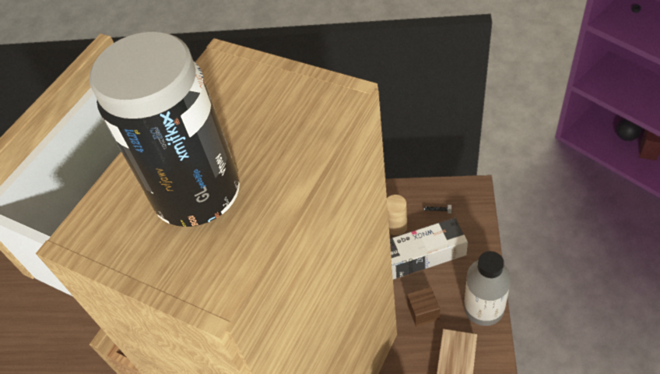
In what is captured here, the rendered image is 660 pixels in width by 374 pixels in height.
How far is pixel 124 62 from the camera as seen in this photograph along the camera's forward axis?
396mm

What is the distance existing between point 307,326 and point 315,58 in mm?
644

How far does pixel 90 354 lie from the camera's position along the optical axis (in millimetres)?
930

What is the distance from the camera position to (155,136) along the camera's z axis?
1.298ft

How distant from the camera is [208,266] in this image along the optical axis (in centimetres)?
45.7

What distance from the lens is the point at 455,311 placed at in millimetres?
908

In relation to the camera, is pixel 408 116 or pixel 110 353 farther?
pixel 408 116

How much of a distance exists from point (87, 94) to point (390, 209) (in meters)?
0.456

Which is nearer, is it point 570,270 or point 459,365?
point 459,365

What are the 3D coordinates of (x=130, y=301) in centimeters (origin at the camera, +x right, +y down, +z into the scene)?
(-13.4, 7.7, 45.9)

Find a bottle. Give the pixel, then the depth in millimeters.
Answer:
(486,289), 822 millimeters

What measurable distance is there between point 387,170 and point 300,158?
2.807 ft

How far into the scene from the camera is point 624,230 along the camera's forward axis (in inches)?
74.22

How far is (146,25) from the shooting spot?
2645 mm

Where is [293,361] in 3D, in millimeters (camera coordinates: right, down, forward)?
(-29, 141, 554)

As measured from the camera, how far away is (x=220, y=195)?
46.1cm

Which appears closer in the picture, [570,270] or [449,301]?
[449,301]

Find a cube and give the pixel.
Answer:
(423, 306)

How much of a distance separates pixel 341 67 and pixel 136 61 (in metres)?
0.757
